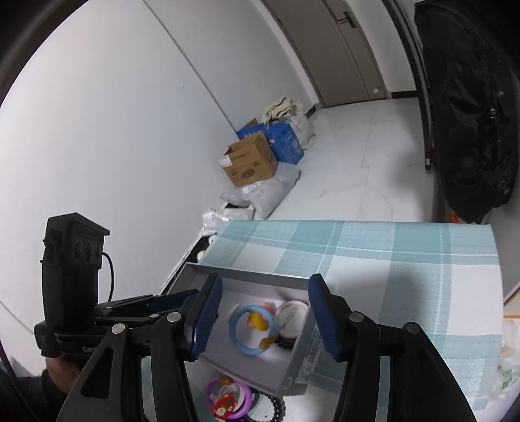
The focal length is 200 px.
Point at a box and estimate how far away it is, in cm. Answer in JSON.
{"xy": [250, 161], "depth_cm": 104.5}
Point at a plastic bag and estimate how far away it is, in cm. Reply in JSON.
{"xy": [214, 220], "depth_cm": 107.0}
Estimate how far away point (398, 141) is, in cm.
99.1
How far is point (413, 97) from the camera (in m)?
1.34
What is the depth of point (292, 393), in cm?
11.0
